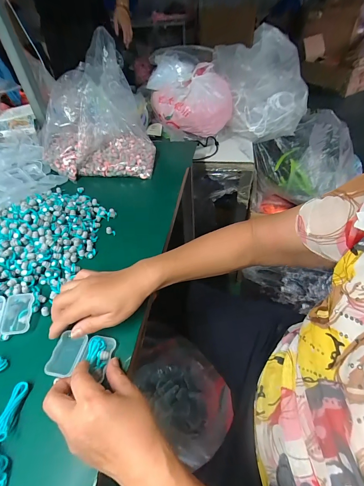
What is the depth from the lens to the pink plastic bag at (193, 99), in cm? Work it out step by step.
Edges: (162, 124), (228, 83)
True span parallel to the image plane: about 23.4 cm
Span in the image = sqrt((228 - 162)^2 + (124 - 83)^2) = 78 px
Focal length: about 250 px
Depth = focal length * true span / span in the image = 250 * 23.4 / 78 = 75.0 cm
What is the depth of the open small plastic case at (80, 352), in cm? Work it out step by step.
Edges: (50, 356), (112, 356)
True span parallel to the image plane: about 7.9 cm
Span in the image = 112 - 50 = 62 px
Depth = focal length * true span / span in the image = 250 * 7.9 / 62 = 31.9 cm
